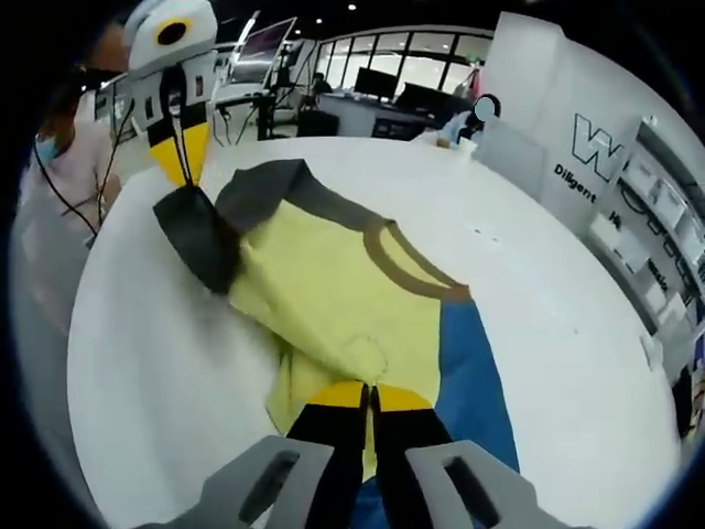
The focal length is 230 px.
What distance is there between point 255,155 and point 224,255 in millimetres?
358

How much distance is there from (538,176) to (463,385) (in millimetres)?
1229

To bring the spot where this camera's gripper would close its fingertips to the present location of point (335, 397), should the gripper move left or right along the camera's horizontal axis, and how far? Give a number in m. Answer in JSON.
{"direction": "left", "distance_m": 0.023}

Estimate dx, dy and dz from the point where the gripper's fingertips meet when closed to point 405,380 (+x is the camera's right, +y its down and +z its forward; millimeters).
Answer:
(18, 18, 22)

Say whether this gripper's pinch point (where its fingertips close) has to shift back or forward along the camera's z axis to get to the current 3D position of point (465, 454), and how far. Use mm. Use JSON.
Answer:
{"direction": "back", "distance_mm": 81}

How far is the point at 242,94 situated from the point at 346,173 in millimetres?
394

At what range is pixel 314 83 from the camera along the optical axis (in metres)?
3.250

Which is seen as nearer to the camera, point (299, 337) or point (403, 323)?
point (299, 337)

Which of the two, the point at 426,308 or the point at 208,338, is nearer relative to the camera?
the point at 208,338

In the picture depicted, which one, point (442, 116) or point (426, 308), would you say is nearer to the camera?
point (426, 308)

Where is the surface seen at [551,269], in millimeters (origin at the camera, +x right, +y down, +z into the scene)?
(346, -11, 331)

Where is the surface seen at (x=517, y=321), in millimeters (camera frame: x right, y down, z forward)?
(174, 53, 222)

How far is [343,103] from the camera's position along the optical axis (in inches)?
73.58

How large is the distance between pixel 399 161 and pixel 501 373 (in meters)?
0.489

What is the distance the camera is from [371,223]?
0.905 feet

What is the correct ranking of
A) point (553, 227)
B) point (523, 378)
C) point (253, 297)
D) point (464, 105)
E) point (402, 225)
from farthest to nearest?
point (464, 105) → point (553, 227) → point (402, 225) → point (523, 378) → point (253, 297)

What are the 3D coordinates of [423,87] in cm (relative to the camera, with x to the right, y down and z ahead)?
(88.7, -282.1, 258.5)

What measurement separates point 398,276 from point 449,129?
1.930m

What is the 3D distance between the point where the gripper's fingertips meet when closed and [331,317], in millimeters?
56

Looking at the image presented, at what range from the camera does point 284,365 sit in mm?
136

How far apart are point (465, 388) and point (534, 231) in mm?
461

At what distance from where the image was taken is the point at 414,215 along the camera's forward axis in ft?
1.069

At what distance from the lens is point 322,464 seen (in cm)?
4.6

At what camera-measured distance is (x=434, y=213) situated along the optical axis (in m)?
0.346

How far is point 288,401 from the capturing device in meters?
0.121

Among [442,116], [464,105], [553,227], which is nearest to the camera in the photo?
[553,227]

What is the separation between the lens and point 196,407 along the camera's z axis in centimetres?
10.6
